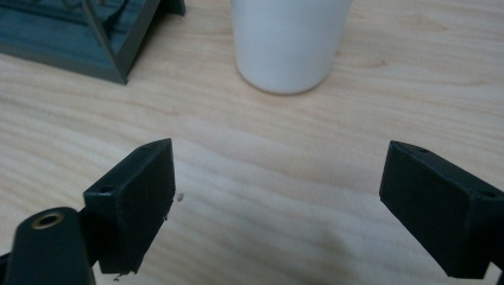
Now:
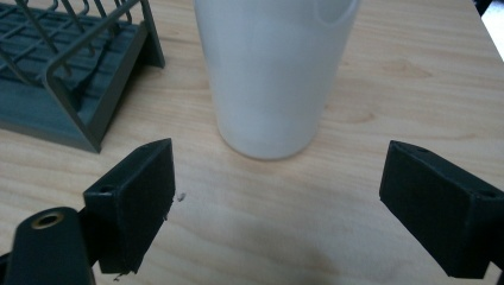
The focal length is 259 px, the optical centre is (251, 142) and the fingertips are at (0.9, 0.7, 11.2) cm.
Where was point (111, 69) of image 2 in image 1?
[137, 7]
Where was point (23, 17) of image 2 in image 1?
out of view
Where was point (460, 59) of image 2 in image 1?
[478, 15]
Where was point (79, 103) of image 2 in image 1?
[108, 35]
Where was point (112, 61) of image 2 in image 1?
[137, 1]
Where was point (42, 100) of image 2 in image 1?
[74, 33]
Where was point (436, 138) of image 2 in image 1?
[445, 83]
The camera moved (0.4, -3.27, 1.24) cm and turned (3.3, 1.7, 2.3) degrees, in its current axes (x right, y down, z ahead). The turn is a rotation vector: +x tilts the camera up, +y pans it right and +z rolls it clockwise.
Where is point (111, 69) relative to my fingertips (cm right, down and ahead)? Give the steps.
Same point in image 1: (137, 7)
Lens distortion: small
Corrected for the turn = (137, 7) rotated by (-3.3, -1.7, -2.3) degrees = (126, 28)
Disparity in y = 28 - 69 = -41 px
Pixels from centre = 28 - 142 = -114 px
Depth = (focal length * move down - pixels from centre * move ahead) / disparity = (259 * (-3.27) - (-114) * 1.24) / (-41) = (-846.93 - (-141.36)) / (-41) = -705.57 / (-41) = 17.2 cm
Right of the camera = (x - centre x) * depth / focal length = (111 - 251) * 17.2 / 259 = -9.3 cm
Down from the camera = (y - centre y) * depth / focal length = (69 - 142) * 17.2 / 259 = -4.8 cm
Offset = (right, down, depth) - fingertips = (-9.3, -4.8, 17.2) - (0.9, 0.7, 11.2) = (-10.2, -5.5, 6.0) cm
Between the fingers? no
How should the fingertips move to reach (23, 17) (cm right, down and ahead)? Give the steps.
Same point in image 1: out of view, so can't triangulate
Depth by eye ≈ 19.9 cm
Right of the camera ≈ -17.7 cm
Down from the camera ≈ -9.7 cm
Offset = (right, down, depth) - fingertips = (-17.7, -9.7, 19.9) - (0.9, 0.7, 11.2) = (-18.6, -10.4, 8.7) cm
Between the fingers? no
